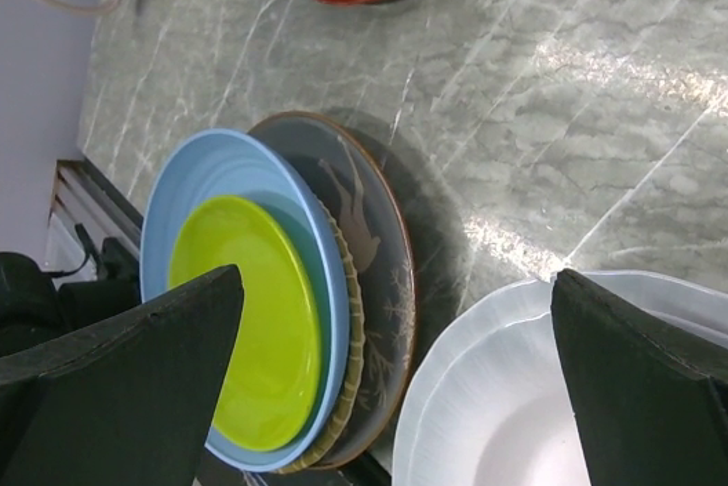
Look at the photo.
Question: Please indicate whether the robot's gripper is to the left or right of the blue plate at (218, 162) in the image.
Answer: Right

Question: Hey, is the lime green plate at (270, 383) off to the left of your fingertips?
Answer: Yes

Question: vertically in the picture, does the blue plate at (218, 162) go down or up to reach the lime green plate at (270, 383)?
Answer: Down

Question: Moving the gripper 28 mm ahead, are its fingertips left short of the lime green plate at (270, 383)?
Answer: Yes

